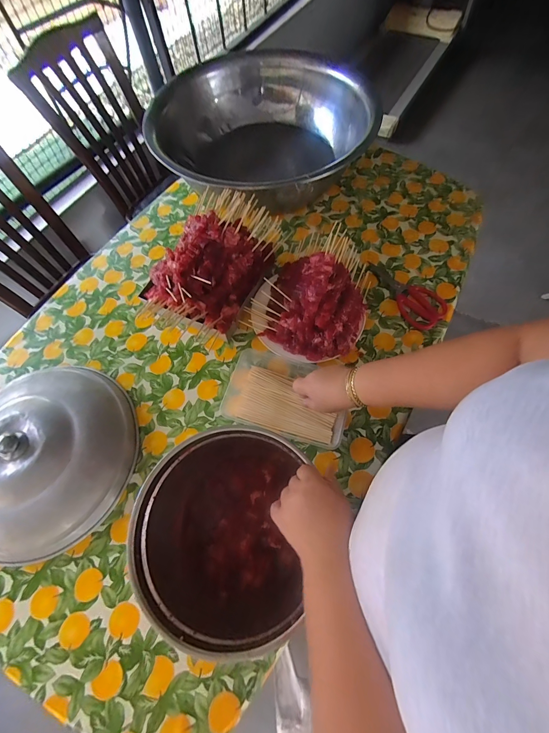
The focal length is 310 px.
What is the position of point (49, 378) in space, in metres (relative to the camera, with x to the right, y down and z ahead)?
(-0.457, 0.025, 0.627)

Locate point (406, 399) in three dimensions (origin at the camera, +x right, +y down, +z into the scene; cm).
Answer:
(18.3, 4.6, 42.9)

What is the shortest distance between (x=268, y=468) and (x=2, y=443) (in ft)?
1.487

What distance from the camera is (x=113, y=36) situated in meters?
1.179

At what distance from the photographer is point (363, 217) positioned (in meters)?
0.854

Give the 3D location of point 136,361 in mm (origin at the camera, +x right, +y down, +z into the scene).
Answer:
(-310, -11, 693)

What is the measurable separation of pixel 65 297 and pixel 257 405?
0.575 metres

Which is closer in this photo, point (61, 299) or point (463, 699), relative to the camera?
point (463, 699)

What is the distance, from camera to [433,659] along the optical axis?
5.72 inches

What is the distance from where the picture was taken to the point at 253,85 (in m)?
0.923

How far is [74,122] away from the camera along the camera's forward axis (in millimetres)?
1091

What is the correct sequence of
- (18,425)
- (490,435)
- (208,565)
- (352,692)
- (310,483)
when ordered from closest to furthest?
(490,435)
(352,692)
(310,483)
(208,565)
(18,425)

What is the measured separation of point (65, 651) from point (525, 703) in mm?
641

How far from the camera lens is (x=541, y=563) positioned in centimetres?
13.8

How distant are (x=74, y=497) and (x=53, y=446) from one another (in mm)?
96

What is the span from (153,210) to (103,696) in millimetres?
1036

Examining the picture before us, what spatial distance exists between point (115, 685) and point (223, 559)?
0.796ft

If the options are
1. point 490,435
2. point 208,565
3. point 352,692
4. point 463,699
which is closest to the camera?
point 463,699

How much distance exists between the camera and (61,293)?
786mm

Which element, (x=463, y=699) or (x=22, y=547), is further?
(x=22, y=547)

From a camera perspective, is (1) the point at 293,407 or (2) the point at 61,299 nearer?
(1) the point at 293,407

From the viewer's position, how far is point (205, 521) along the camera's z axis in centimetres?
50.4

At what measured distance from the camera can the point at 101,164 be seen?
119.7cm
